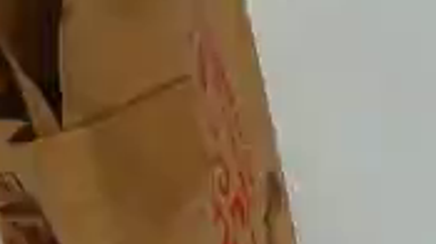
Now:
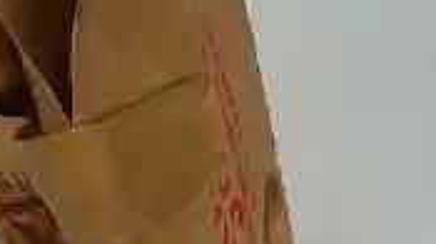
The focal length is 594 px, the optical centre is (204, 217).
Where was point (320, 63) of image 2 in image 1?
[358, 44]
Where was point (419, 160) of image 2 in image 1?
out of view
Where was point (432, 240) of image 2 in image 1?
out of view
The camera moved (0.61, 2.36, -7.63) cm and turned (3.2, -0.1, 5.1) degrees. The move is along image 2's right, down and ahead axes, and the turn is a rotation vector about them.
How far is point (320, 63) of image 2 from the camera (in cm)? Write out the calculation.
Match in image 1: (358, 44)
Lens distortion: small
With the camera's turn undone = (358, 44) rotated by (-3.2, 0.1, -5.1) degrees = (342, 67)
Parallax in x = 342 - 320 = 22 px
Pixels from centre = 342 - 204 = 138 px
Depth = (focal length · move right - pixels from centre · move ahead) / parallax = (594 · 0.61 - 138 · (-7.63)) / 22 = (362.34 - (-1052.94)) / 22 = 1415.28 / 22 = 64.3 cm
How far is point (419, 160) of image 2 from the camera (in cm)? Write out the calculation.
Match in image 1: out of view, so can't triangulate
Depth ≈ 66.9 cm
